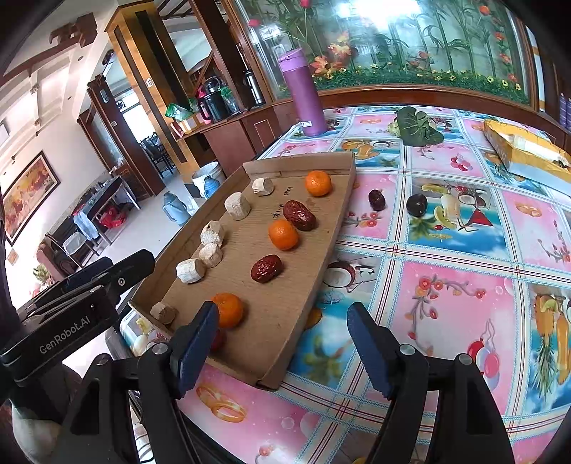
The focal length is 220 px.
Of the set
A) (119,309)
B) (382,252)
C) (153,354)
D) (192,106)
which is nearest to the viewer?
(153,354)

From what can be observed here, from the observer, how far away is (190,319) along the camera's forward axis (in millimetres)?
216

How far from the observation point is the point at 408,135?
1.031ft

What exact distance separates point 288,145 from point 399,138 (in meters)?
0.255

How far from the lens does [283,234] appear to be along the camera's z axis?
22.0 cm

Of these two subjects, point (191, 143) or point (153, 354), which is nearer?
point (153, 354)

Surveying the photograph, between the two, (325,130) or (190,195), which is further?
(190,195)

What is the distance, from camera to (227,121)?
1342 millimetres

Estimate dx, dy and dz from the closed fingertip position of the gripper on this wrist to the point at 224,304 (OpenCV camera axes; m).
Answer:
(-0.052, 0.015, 0.055)

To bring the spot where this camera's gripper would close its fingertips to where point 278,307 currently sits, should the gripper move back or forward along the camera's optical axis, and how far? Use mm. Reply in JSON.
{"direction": "forward", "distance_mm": 64}

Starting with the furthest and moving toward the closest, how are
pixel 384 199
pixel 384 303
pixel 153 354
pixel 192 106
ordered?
1. pixel 192 106
2. pixel 384 199
3. pixel 384 303
4. pixel 153 354

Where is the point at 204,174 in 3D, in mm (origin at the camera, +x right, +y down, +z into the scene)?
(-717, -658, 1852)

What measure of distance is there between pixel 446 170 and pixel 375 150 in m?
0.135

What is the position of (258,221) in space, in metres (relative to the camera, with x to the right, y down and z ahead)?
(-0.032, -0.033, 0.292)

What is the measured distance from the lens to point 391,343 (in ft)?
0.243

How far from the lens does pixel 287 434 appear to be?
114 mm

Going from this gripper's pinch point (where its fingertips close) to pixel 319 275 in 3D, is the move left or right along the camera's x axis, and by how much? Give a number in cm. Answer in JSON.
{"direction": "right", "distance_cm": 2.9}

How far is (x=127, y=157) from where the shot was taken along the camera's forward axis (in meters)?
2.752

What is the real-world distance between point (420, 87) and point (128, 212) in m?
4.475

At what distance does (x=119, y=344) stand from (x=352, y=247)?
31.9cm

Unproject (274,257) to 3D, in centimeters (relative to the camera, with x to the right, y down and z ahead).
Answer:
(-0.7, 1.1, 21.3)

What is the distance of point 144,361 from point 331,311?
0.149 metres

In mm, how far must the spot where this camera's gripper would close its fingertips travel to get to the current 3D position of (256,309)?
78

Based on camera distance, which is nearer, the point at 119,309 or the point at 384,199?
the point at 384,199

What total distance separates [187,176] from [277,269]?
2389 mm

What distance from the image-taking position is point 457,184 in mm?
219

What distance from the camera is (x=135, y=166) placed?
2857 mm
